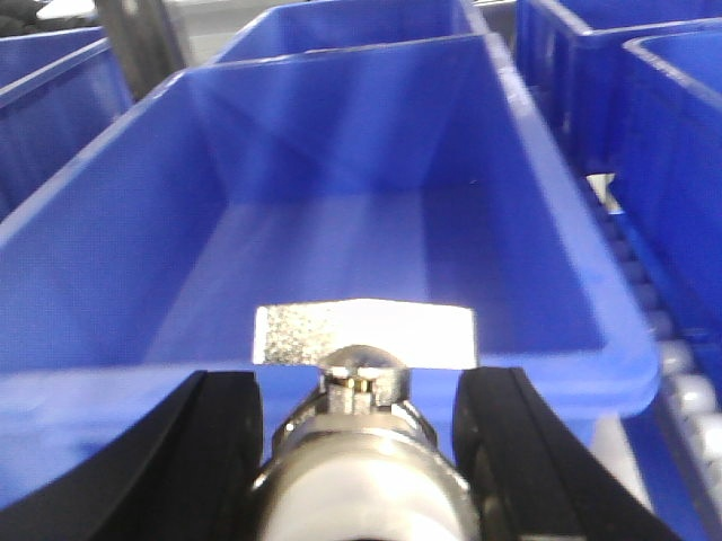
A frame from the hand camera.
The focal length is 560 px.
What's the distance from my viewpoint to pixel column 466, row 427 (inches)? Number only.

3.7

From this vantage point, how far off is pixel column 447, row 505 (inches)? Number only.

3.4

How far is pixel column 381, row 473 from pixel column 87, row 80 (inches)? Number only.

32.5

farther from camera: pixel column 394, row 95 or pixel column 87, row 80?

pixel column 87, row 80

which is nearer, pixel column 586, row 143 or pixel column 381, row 473

pixel column 381, row 473

Tell me the distance between the camera and pixel column 628, row 363. I need it in inches. Number only.

7.9

Length of the straight line joining pixel column 394, row 95 and pixel column 586, row 143 (inches)? Number only.

8.6

What is the Euclidean distance between pixel column 466, row 427 and pixel column 447, row 505 (inches)? Number only.

0.5

